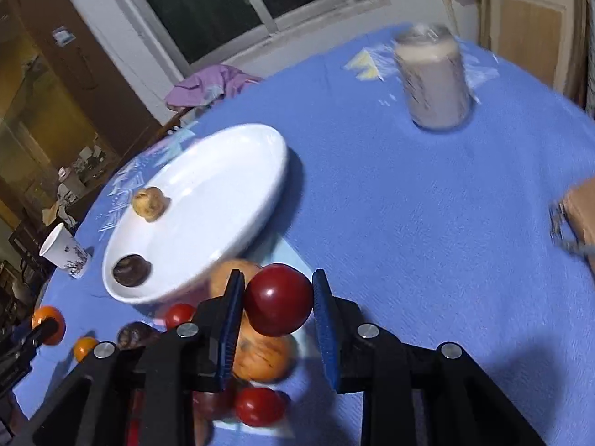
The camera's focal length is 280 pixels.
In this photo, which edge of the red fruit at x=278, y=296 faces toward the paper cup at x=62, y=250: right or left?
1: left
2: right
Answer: 1: left
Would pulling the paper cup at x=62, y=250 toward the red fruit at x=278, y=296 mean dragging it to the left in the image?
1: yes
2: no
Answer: 2: no
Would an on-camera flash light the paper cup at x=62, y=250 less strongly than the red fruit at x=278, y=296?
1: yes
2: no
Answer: 1: yes
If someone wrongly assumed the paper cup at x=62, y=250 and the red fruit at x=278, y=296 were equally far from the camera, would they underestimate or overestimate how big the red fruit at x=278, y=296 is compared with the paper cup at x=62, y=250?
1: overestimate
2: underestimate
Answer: 1: overestimate
